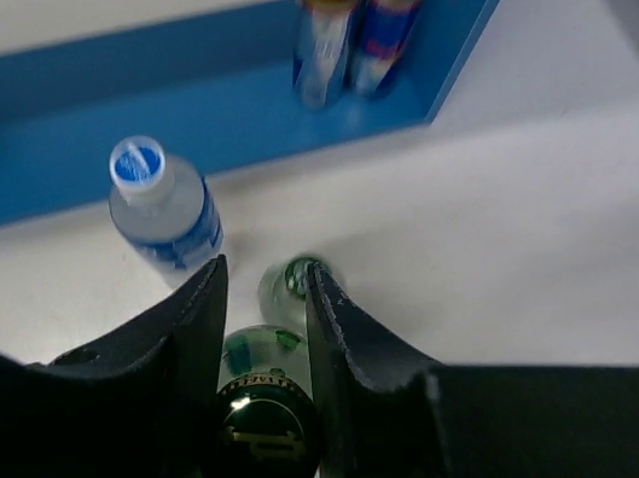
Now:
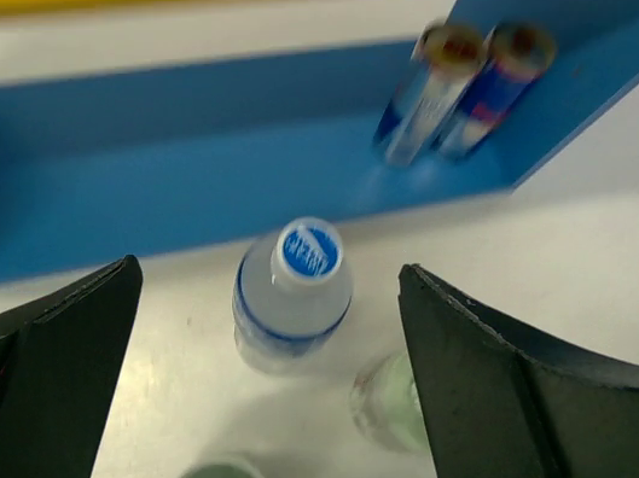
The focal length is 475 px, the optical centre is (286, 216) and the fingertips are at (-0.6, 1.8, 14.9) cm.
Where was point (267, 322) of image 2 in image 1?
[133, 232]
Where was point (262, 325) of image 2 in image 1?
[134, 239]
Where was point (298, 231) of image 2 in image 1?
[132, 148]
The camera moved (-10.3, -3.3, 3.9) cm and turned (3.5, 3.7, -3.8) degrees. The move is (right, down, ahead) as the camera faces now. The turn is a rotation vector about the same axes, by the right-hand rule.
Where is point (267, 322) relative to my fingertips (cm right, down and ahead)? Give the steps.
Match in image 1: (133, 232)
Lens distortion: small
Without the rotation = (133, 232) rotated by (-3.5, -3.7, 3.8) degrees = (96, 250)
Parallax in x = 96 - 267 = -171 px
Pixels from centre = 96 - 286 = -190 px
Depth = (focal length * move right - pixels from centre * move ahead) / parallax = (475 * (-10.3) - (-190) * 3.9) / (-171) = (-4892.5 - (-741)) / (-171) = -4151.5 / (-171) = 24.3 cm
Right of the camera = (x - centre x) * depth / focal length = (267 - 286) * 24.3 / 475 = -1.0 cm
Down from the camera = (y - centre y) * depth / focal length = (322 - 216) * 24.3 / 475 = 5.4 cm
Offset = (right, down, depth) - fingertips = (-1.0, 5.4, 24.3) - (-0.6, 1.8, 14.9) = (-0.4, 3.6, 9.4) cm
Between the fingers? no
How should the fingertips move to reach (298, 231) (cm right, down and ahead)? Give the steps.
Match in image 1: (132, 148)
Lens distortion: small
Without the rotation = (132, 148) rotated by (-3.5, -3.7, 3.8) degrees = (103, 165)
Parallax in x = 103 - 298 = -195 px
Pixels from centre = 103 - 286 = -183 px
Depth = (focal length * move right - pixels from centre * move ahead) / parallax = (475 * (-10.3) - (-183) * 3.9) / (-195) = (-4892.5 - (-713.7)) / (-195) = -4178.8 / (-195) = 21.4 cm
Right of the camera = (x - centre x) * depth / focal length = (298 - 286) * 21.4 / 475 = 0.5 cm
Down from the camera = (y - centre y) * depth / focal length = (231 - 216) * 21.4 / 475 = 0.7 cm
Offset = (right, down, depth) - fingertips = (0.5, 0.7, 21.4) - (-0.6, 1.8, 14.9) = (1.1, -1.1, 6.5) cm
Between the fingers? no
